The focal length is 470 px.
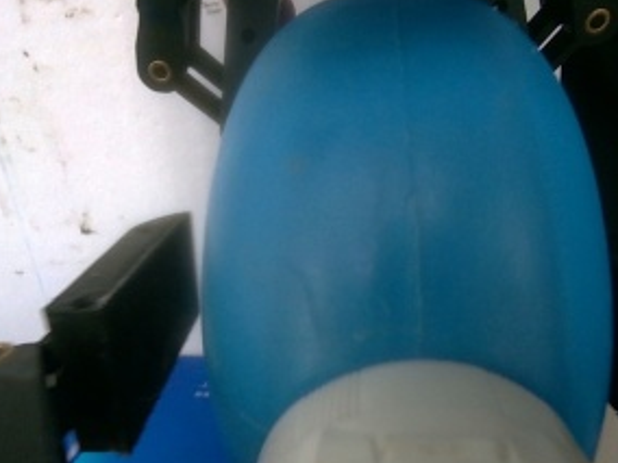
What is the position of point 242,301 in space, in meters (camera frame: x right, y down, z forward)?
(-0.009, 0.010, 0.066)

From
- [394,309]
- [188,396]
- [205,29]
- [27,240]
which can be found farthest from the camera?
[27,240]

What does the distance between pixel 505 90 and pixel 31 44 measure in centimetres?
25.9

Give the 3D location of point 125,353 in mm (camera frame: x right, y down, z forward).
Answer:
(-30, 20, 78)

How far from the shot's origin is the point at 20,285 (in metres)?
0.300

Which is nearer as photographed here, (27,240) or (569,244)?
(569,244)

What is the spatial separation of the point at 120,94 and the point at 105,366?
0.208 m

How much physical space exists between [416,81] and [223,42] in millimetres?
192

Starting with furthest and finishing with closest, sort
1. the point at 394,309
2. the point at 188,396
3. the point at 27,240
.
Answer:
the point at 27,240
the point at 188,396
the point at 394,309

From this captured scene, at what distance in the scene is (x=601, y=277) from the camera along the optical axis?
0.066m

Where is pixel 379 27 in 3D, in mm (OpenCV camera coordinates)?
(11, -30, 69)

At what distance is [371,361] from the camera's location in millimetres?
61

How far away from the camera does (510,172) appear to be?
0.203 feet

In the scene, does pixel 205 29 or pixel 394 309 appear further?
pixel 205 29

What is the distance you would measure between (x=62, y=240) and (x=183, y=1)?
0.742 ft

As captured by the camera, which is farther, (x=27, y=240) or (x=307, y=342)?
(x=27, y=240)

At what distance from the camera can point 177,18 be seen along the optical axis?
99mm

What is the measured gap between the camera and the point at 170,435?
0.235 meters

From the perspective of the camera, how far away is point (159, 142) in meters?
0.254

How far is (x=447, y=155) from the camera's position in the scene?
0.202 ft

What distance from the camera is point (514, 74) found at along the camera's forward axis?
66 mm

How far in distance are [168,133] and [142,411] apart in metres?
0.193

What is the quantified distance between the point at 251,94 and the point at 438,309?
0.139 feet
